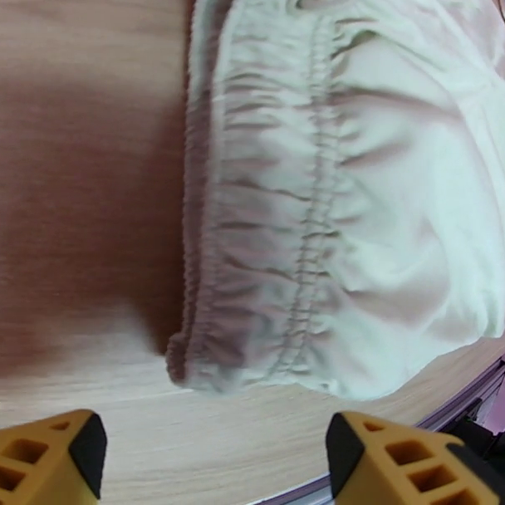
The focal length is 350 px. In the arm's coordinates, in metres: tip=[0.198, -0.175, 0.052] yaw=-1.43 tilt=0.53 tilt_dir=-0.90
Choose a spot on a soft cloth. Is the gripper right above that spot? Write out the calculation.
Soft cloth: pixel (360, 129)
Where the gripper would land: (179, 381)
Offset right in the image ≈ 0.069 m
Offset up in the image ≈ 0.090 m
Image right, in the arm's axes = (cos(yaw), sin(yaw)) = (cos(-1.43), sin(-1.43)) = (0.140, -0.990)
Image up, in the arm's axes = (-sin(yaw), cos(yaw)) = (0.990, 0.140)
Move = offset right * image right + offset up * image up = 0.069 * (0.140, -0.990) + 0.090 * (0.990, 0.140) = (0.099, -0.056) m
New position = tip + move = (0.198, -0.175) + (0.099, -0.056) = (0.297, -0.231) m
Length of the move = sqrt(0.099^2 + (-0.056)^2) = 0.114 m
Lined up (within 0.02 m)? 0.114 >= 0.02, so no
